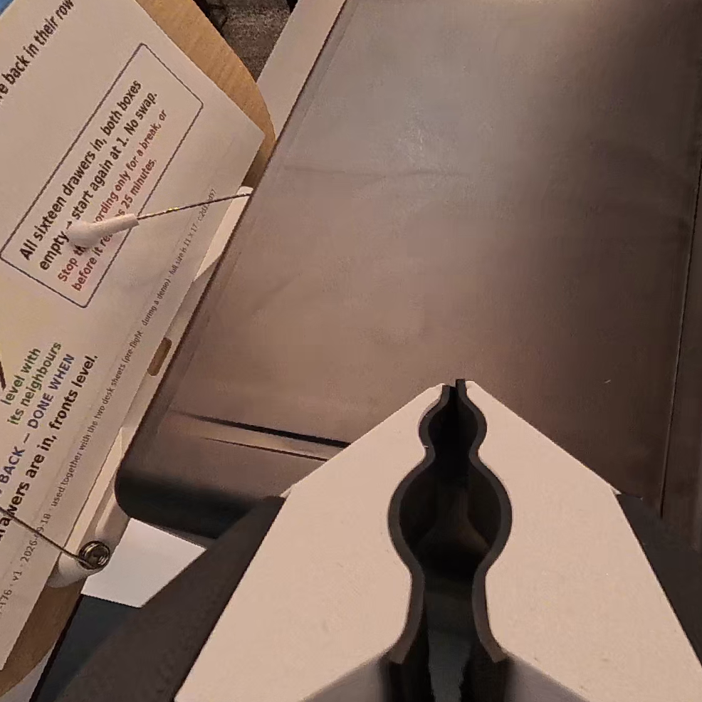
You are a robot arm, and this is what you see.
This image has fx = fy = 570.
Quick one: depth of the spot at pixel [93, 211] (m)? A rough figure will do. The depth at the spot at pixel [93, 211] is 0.29 meters.
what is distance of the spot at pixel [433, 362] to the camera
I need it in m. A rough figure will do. In this image, the depth of the spot at pixel [433, 362] is roughly 0.16 meters.
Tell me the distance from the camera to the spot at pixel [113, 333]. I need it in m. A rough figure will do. The spot at pixel [113, 333] appears at a camera distance of 0.28 meters.
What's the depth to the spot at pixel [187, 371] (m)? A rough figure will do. The distance between the lens and the spot at pixel [187, 371] is 0.19 meters.
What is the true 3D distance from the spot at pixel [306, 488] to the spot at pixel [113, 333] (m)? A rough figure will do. The segment joining the spot at pixel [306, 488] and the spot at pixel [113, 333] has a length of 0.21 meters.
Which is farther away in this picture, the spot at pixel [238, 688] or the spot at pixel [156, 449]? When the spot at pixel [238, 688] and the spot at pixel [156, 449] are compared by camera distance, the farther is the spot at pixel [156, 449].
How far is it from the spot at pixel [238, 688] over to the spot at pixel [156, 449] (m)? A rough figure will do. Measured point to point, the spot at pixel [238, 688] and the spot at pixel [156, 449] are 0.12 meters apart.
